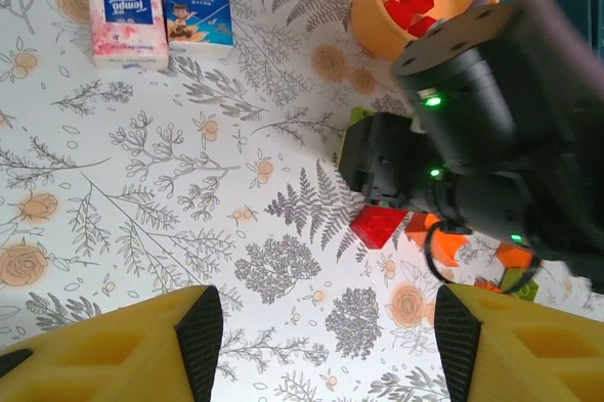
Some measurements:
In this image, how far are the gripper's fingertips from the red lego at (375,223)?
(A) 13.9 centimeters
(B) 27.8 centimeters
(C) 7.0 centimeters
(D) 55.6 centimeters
(B) 27.8 centimeters

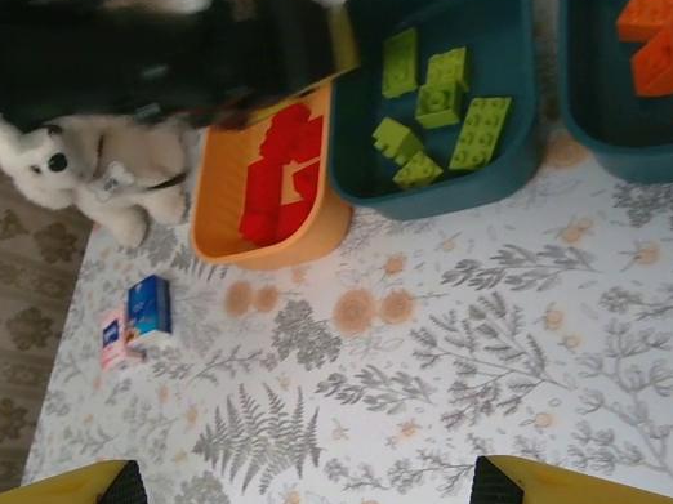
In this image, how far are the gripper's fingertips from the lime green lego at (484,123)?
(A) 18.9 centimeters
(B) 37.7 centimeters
(B) 37.7 centimeters

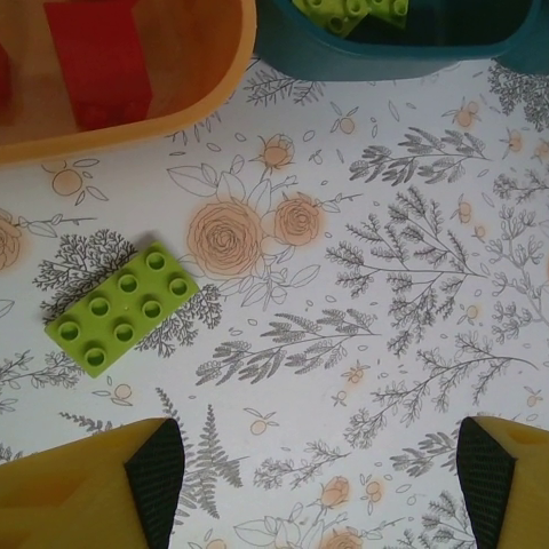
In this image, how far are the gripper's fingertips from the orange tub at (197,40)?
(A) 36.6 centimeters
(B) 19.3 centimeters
(B) 19.3 centimeters

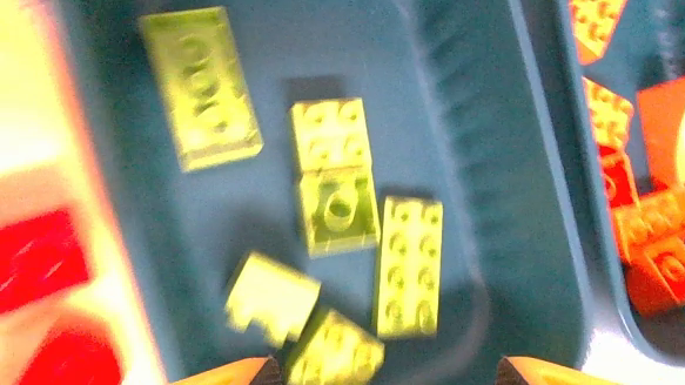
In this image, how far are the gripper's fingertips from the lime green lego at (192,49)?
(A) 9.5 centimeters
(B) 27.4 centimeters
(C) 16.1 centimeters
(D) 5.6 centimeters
(C) 16.1 centimeters

